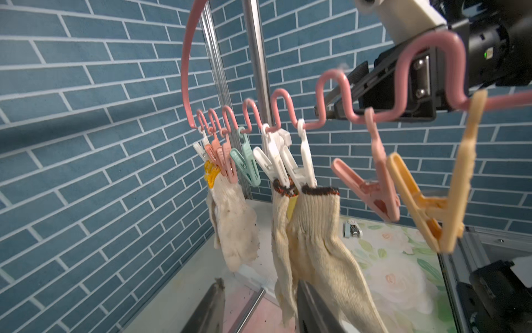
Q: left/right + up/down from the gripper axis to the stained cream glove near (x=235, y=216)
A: Left: 0.040 m / down: 0.106 m.
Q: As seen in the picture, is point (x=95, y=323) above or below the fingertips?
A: Below.
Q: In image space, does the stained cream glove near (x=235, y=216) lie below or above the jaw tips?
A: Above.
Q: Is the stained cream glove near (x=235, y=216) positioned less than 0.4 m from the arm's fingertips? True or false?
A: True.
